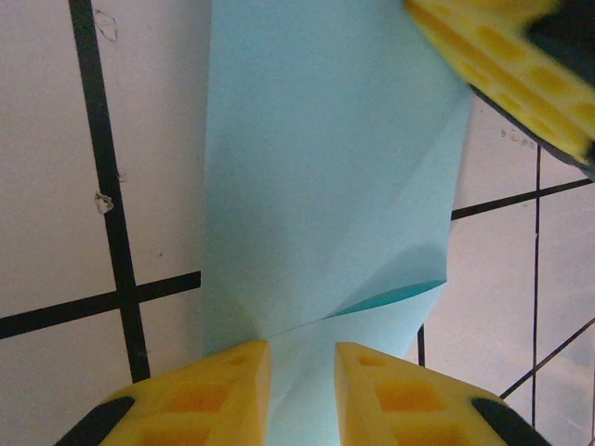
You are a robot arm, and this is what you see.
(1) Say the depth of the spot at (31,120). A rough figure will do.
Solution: I'd say 3 inches.
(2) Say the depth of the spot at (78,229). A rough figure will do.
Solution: I'd say 3 inches.
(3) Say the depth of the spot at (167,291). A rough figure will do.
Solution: I'd say 3 inches.
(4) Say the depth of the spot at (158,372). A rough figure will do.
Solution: I'd say 3 inches.
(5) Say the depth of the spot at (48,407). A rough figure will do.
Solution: I'd say 3 inches.
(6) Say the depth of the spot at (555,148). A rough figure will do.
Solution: I'd say 4 inches.
